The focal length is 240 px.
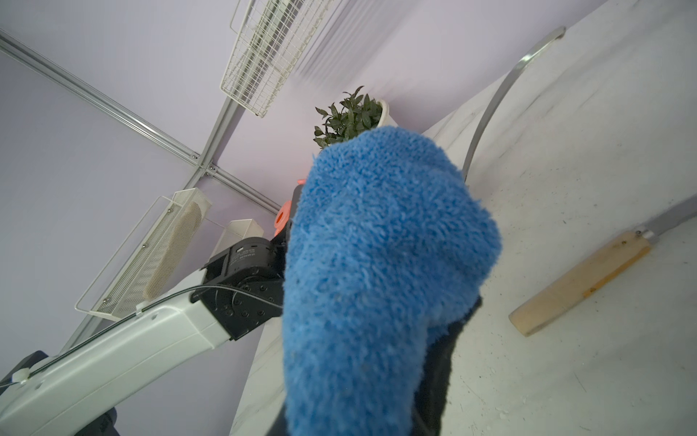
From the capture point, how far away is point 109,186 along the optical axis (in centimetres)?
67.0

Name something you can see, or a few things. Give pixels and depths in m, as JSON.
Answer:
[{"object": "blue fluffy rag", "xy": [376, 264], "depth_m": 0.054}]

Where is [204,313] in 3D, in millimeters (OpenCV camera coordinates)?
(-119, 80, 208)

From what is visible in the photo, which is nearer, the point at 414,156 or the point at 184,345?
the point at 414,156

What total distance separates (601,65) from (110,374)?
632 mm

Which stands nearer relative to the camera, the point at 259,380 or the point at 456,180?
the point at 456,180

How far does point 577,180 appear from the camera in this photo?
0.284 m

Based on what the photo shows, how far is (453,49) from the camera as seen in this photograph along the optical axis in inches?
18.49

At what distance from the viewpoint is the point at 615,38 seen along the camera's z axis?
0.327m

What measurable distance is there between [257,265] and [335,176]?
168 millimetres

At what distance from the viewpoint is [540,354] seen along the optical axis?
0.237m

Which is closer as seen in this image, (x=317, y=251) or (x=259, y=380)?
(x=317, y=251)

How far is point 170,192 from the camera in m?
0.762

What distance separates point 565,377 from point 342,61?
1.886 ft

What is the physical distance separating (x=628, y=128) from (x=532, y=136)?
9.7 centimetres

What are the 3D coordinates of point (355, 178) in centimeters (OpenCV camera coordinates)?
(0.3, -0.9, 7.0)

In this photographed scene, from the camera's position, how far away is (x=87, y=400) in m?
0.201

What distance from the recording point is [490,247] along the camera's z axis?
0.061m
